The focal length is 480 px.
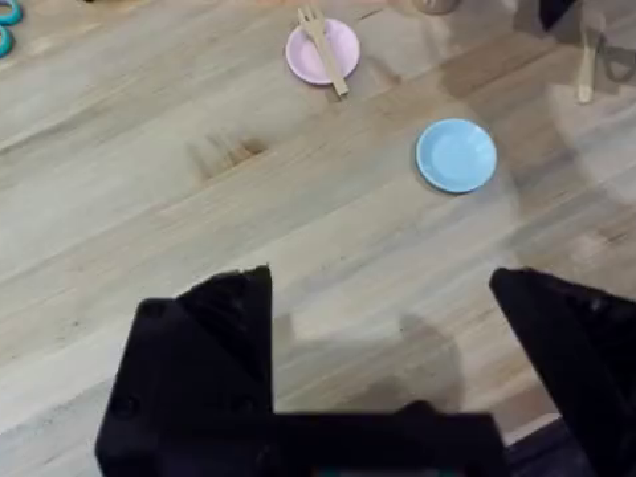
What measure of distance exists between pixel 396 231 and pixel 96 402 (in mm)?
335

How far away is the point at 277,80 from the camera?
1.725 ft

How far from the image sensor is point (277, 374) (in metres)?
0.45

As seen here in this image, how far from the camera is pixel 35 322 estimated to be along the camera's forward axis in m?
0.45

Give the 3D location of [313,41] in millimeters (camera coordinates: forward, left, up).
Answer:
(532, 6, 215)

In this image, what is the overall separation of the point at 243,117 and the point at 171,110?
0.258 ft

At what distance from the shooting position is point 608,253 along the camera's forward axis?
19.55 inches

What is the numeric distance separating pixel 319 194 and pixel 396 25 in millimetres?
214

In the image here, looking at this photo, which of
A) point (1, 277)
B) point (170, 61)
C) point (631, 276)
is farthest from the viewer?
point (170, 61)

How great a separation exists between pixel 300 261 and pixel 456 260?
15.3 cm

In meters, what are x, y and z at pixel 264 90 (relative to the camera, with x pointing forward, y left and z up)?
(0.522, 0.059, 0.160)

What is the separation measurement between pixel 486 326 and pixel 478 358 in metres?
0.03

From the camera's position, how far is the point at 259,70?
52.8cm

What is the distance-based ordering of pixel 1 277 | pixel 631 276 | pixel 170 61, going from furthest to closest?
pixel 170 61 > pixel 631 276 > pixel 1 277

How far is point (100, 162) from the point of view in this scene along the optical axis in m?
0.49

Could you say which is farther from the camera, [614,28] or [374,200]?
[614,28]

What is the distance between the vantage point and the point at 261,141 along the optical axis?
1.668ft

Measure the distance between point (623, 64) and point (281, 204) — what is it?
0.39 metres

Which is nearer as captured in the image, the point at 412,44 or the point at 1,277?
the point at 1,277

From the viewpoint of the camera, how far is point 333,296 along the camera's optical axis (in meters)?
0.47

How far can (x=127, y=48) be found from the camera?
1.731 ft

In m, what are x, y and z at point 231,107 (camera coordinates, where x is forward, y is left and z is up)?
(0.516, 0.094, 0.141)
